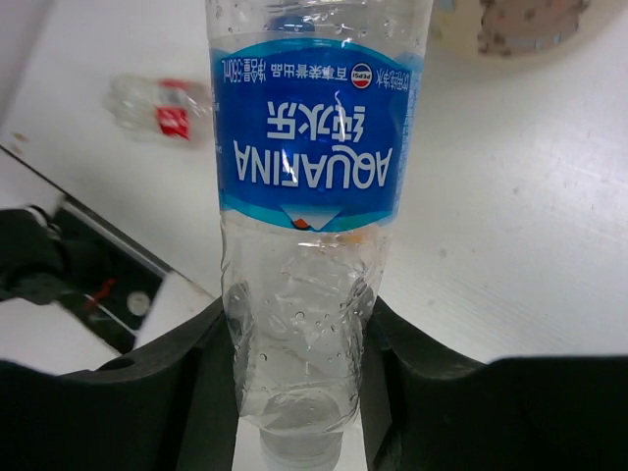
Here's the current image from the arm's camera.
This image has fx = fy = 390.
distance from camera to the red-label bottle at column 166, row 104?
I'd say 39.5 cm.
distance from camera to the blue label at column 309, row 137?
I'd say 8.4 cm.
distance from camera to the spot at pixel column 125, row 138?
I'd say 48.2 cm.
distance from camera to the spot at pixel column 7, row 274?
I'd say 34.5 cm.
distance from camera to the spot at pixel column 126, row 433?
I'd say 5.6 cm.
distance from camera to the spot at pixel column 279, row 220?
I'd say 9.1 cm.
